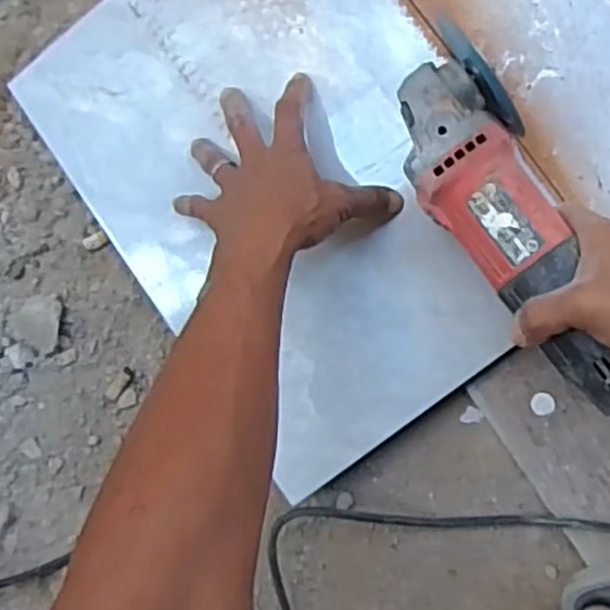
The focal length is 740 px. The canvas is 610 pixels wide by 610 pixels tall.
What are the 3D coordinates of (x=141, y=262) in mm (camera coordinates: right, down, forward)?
(-120, -36, 600)

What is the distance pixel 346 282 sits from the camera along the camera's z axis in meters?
0.540

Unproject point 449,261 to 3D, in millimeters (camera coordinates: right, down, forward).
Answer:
(104, -32, 512)

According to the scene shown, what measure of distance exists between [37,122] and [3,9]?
0.397 ft

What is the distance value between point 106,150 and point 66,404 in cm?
21.5

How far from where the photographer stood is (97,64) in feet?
1.961

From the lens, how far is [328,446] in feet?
1.822

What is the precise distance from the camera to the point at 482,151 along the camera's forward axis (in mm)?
433

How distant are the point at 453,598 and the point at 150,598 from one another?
337mm

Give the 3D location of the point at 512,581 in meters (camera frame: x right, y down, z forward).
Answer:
(0.157, 0.202, 0.545)

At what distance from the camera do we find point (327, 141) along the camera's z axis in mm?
538

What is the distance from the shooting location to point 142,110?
585 mm

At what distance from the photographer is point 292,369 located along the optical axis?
0.559 meters

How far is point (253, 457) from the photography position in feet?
1.174

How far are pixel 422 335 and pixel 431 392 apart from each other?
0.041 m

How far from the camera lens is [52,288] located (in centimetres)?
65.7

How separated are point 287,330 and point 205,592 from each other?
27.2 centimetres
